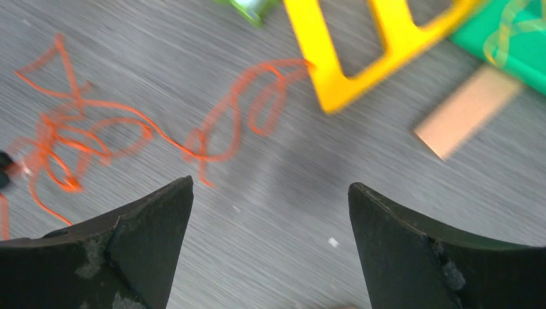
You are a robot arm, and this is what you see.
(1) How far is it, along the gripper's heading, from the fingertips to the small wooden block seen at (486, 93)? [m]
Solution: 0.064 metres
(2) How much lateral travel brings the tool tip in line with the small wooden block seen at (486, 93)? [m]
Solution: 0.141 metres to the right
